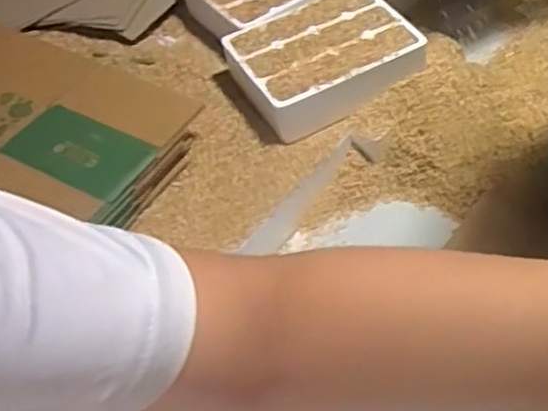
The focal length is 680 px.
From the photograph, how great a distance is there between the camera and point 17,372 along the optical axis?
0.891ft

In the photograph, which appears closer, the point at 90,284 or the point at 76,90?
the point at 90,284

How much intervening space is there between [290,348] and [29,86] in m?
0.814

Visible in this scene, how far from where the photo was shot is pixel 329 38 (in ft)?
3.208

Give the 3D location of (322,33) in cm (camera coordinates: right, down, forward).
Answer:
(7.3, -25.3, 98.9)

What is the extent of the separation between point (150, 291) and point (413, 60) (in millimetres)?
733

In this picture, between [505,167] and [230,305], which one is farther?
[505,167]

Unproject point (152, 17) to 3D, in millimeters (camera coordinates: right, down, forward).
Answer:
(-193, -313, 1161)

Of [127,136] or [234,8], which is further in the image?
[234,8]

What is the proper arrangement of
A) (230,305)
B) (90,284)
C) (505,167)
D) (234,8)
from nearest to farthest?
(90,284), (230,305), (505,167), (234,8)

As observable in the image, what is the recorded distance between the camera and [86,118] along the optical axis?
3.166 feet

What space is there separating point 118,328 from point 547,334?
183 mm

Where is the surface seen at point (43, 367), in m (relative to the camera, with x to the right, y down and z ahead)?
(-0.081, 0.058, 0.276)

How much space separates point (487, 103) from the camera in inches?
38.49

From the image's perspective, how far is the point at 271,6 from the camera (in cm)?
105.1

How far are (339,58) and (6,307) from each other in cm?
73.8

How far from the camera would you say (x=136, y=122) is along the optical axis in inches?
36.93

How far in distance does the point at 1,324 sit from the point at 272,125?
768 millimetres

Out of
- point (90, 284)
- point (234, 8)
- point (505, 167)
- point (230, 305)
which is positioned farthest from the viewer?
point (234, 8)

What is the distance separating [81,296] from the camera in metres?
0.284

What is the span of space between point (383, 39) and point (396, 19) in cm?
5.9

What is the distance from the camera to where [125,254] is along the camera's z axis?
1.003ft

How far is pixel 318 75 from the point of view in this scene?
928 mm
